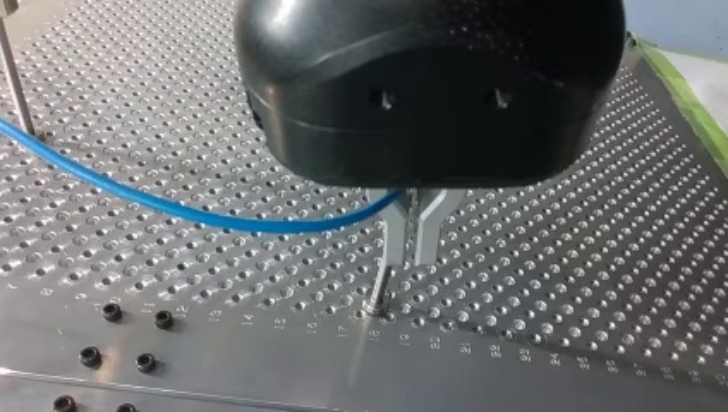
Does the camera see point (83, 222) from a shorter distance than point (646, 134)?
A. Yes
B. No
A.

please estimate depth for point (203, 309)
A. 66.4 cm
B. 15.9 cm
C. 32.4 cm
C.

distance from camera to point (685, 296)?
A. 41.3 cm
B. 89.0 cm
A.

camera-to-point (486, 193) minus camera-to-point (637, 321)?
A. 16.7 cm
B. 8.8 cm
B.

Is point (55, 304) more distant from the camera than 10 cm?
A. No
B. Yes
B.

